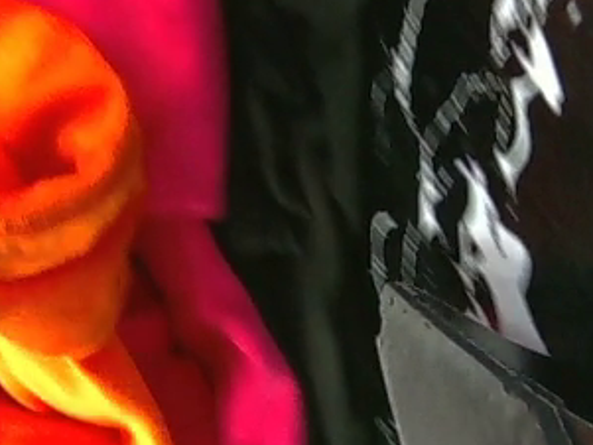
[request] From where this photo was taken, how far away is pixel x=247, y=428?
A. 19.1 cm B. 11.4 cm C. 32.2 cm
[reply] A
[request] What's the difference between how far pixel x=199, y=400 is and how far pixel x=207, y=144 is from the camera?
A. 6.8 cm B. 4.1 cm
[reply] B
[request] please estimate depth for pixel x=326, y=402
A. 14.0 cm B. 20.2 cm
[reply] B
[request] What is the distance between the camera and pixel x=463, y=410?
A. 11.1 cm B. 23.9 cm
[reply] A
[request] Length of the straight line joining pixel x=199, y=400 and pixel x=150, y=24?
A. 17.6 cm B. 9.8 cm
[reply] B
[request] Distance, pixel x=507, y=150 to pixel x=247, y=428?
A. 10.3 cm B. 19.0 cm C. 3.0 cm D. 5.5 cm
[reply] A
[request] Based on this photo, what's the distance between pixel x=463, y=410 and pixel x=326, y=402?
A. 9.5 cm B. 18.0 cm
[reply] A
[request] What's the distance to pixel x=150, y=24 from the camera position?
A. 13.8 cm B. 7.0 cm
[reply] A
